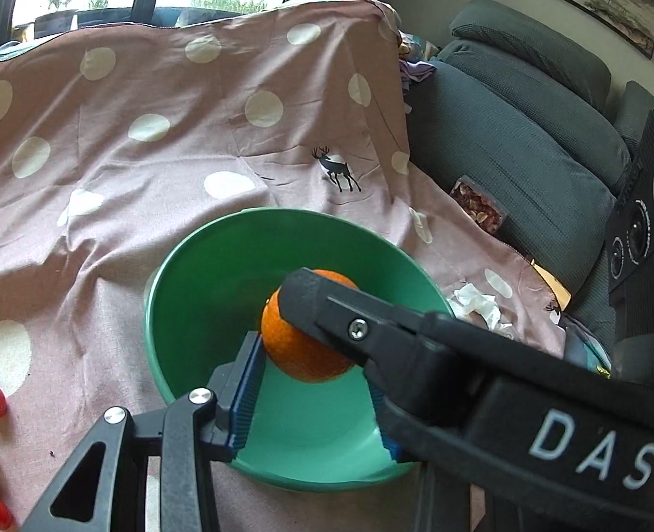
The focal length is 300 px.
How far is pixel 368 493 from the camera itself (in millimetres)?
164

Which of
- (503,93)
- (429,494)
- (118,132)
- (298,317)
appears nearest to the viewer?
(429,494)

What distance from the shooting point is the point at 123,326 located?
170 mm

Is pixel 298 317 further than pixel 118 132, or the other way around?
pixel 118 132

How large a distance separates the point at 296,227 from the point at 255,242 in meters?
0.036

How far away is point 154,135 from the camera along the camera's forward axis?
1.167 feet

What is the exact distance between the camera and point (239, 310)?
23.3 centimetres

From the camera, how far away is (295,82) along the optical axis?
18.06 inches

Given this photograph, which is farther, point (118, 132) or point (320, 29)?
point (320, 29)

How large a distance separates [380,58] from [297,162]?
0.997 feet

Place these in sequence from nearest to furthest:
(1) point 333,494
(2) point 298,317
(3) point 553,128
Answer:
(2) point 298,317
(1) point 333,494
(3) point 553,128

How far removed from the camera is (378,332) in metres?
0.065

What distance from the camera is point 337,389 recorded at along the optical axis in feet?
0.726

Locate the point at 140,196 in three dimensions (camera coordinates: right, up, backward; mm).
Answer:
(-220, 82, -293)

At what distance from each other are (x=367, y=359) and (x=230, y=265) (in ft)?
0.594

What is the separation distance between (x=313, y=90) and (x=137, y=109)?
304 millimetres

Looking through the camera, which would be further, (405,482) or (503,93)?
(503,93)

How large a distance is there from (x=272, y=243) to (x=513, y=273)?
49.2cm

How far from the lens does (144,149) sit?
341mm

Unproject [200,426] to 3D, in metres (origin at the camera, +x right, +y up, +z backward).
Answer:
(-0.034, -0.043, -0.066)

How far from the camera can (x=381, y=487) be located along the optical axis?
16.9 centimetres

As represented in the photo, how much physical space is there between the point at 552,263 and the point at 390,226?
0.369 metres

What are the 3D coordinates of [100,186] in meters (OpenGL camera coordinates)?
(-0.270, 0.095, -0.270)
